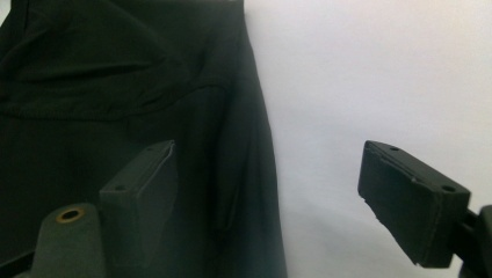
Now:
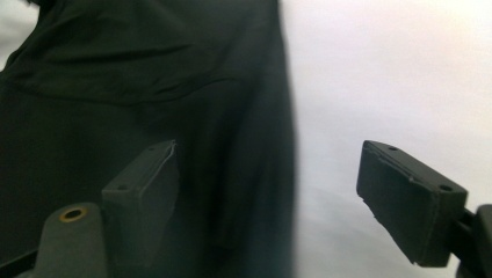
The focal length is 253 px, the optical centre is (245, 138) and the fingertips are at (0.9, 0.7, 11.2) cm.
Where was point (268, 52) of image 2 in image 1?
[241, 58]
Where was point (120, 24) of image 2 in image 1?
[90, 38]
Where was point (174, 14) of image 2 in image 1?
[144, 23]
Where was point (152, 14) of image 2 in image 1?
[124, 23]
